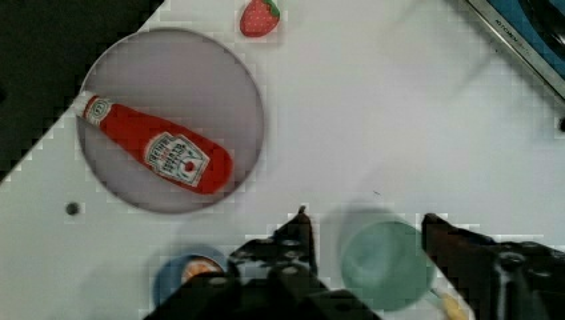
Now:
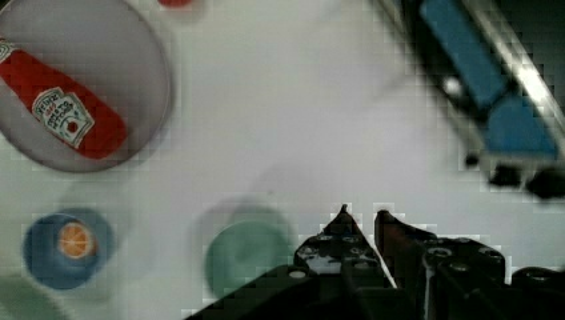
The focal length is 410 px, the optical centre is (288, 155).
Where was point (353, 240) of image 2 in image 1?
on the gripper
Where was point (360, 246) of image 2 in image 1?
on the gripper
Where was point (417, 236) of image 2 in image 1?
on the gripper
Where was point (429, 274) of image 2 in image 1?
on the gripper
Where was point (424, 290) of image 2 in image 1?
on the gripper
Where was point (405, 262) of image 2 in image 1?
on the gripper
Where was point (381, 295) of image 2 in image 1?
on the gripper
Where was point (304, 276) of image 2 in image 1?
on the gripper
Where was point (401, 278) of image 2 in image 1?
on the gripper
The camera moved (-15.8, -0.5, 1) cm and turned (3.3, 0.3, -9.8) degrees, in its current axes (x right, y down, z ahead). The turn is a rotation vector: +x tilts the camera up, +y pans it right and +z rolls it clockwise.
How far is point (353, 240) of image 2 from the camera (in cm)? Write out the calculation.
In image 1: it moves with the camera, so can't triangulate
Depth by eye ≈ 13.4 cm
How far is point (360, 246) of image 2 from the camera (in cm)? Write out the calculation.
In image 1: it moves with the camera, so can't triangulate
Depth by eye ≈ 12.9 cm
